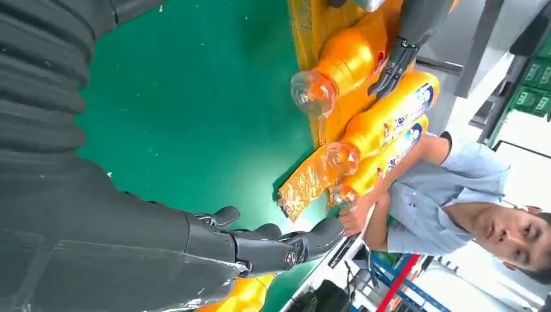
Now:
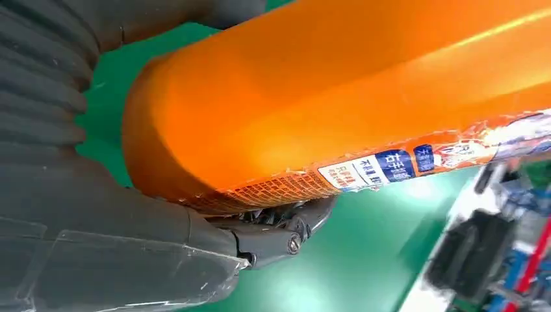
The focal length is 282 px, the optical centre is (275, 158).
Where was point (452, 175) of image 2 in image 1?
hidden
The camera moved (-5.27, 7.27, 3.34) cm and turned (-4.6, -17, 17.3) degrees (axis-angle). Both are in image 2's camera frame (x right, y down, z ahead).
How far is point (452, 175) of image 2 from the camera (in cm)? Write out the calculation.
In image 1: hidden, so can't triangulate
Depth ≈ 61.4 cm
